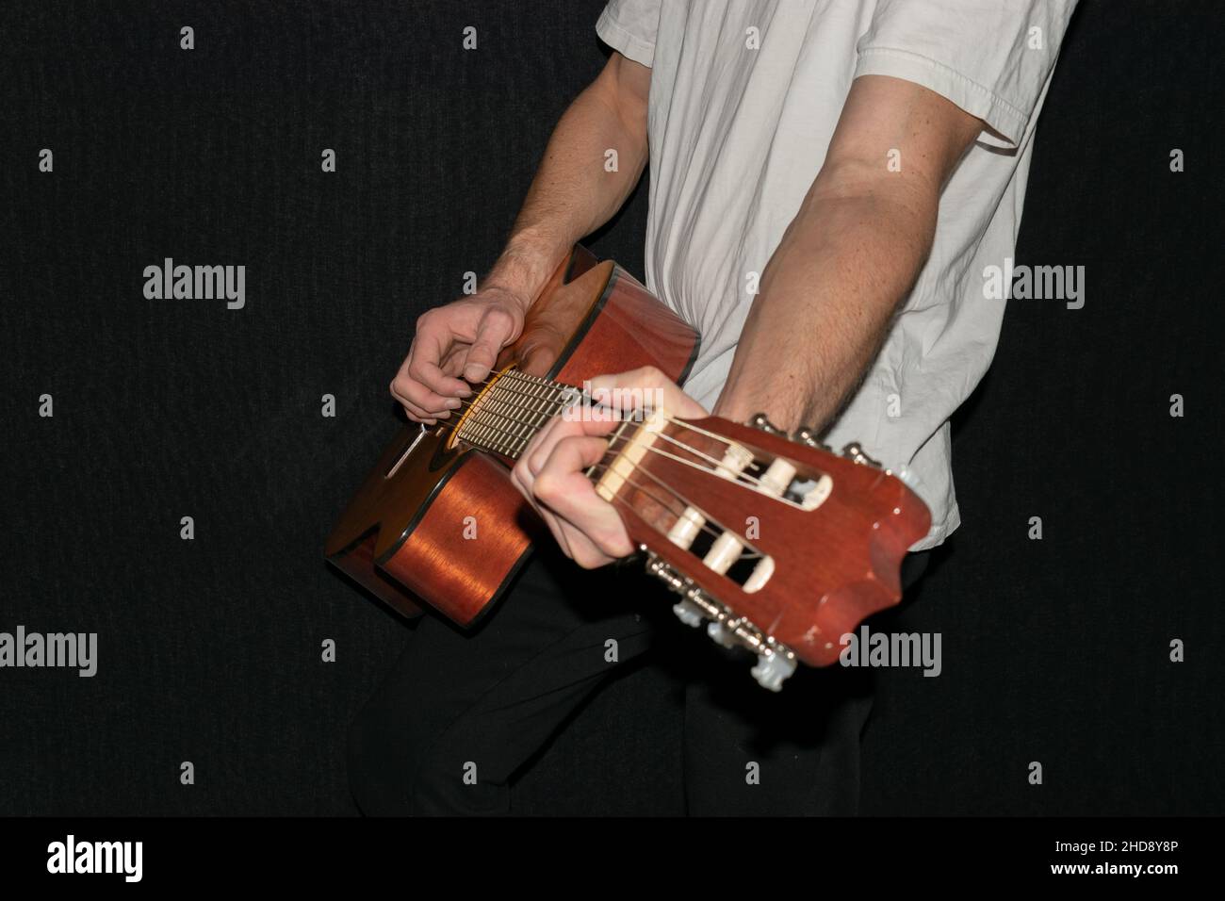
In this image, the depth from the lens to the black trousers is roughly 1.275 meters.
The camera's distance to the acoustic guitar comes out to 0.857 meters.
